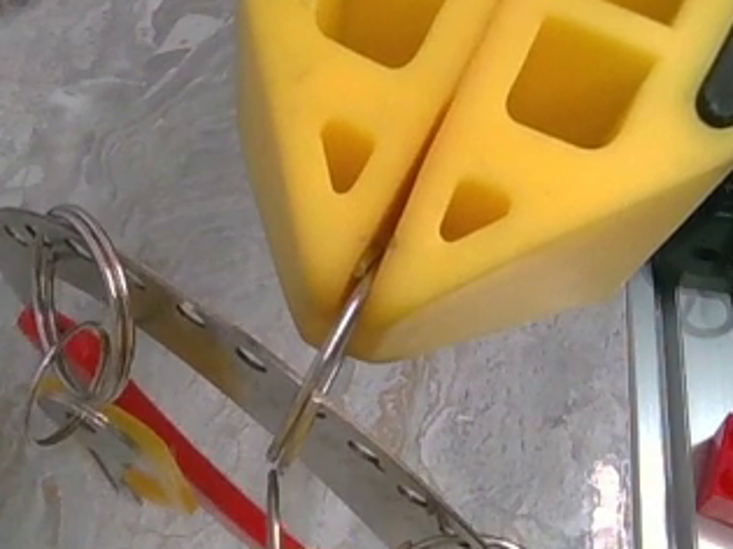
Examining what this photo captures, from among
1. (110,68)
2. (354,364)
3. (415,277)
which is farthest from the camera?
(110,68)

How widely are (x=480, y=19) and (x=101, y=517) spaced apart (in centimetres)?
26.4

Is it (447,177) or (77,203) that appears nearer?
(447,177)

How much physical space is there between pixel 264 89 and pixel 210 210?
0.300 meters

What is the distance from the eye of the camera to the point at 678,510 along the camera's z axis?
32.6 cm

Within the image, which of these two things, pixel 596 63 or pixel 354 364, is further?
pixel 354 364

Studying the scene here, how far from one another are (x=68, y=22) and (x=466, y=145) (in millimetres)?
398

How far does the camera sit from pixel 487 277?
0.084 m

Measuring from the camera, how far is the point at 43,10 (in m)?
0.435

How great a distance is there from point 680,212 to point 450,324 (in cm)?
2.4

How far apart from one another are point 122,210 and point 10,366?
0.268ft

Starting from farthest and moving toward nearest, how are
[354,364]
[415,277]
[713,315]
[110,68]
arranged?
[110,68] → [713,315] → [354,364] → [415,277]

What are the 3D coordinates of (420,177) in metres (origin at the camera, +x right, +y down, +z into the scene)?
(0.005, -0.009, 0.083)

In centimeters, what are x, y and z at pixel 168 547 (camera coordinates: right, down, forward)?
(-6.6, 9.2, 30.1)

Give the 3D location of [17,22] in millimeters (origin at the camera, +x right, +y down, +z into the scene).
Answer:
(-171, -124, 429)

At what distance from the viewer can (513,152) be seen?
0.083 meters

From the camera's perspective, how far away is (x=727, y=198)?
1.250ft

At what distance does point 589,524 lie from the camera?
32.0 centimetres

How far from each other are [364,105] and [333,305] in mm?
18

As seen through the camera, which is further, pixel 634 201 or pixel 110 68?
pixel 110 68

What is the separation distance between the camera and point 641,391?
349 millimetres

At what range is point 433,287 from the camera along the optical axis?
82mm

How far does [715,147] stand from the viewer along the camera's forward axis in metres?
0.083
